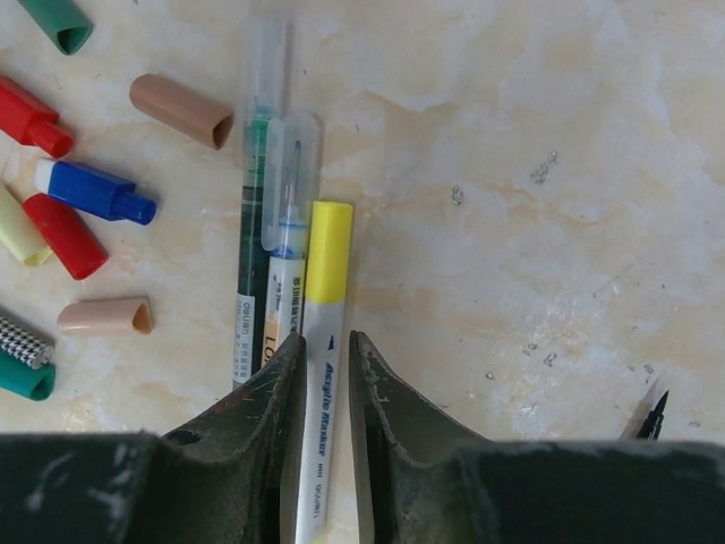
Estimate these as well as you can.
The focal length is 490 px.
> For this image, determine the depth of pixel (633, 341). Measure in mm. No need to be exact.
Around 150mm
> Depth estimate for pixel (41, 86), please. Measure in mm. No need to be exact.
Around 160mm
> Estimate the distance between the camera and pixel (463, 116). Measure in mm. No need to be exact.
Around 145mm
